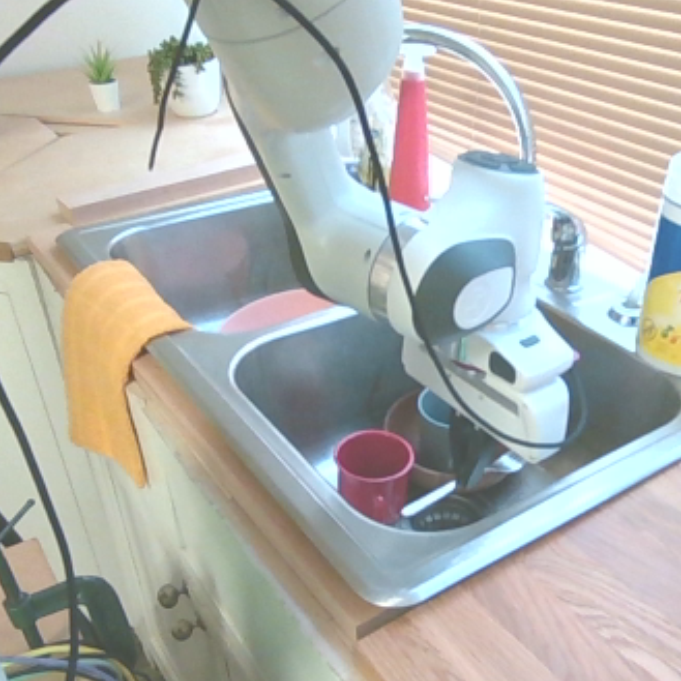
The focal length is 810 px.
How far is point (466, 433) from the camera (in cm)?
81.3
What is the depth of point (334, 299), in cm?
67.0
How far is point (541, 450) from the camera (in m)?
0.724
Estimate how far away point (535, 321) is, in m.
0.726
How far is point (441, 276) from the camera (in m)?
0.592
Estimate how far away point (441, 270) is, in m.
0.592
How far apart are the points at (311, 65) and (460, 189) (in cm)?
22.3
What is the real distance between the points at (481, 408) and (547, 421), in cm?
7.6
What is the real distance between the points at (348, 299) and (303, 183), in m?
0.097
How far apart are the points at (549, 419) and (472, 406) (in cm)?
8.9
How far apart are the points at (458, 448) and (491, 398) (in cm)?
10.3
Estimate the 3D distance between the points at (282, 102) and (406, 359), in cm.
41.3
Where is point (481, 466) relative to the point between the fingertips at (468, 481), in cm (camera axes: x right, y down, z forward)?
1.1, -1.7, -2.4
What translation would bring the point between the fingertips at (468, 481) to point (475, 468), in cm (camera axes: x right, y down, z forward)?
0.4, -1.5, -3.0
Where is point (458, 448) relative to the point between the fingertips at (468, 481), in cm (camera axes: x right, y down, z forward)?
-1.3, -3.6, -2.7
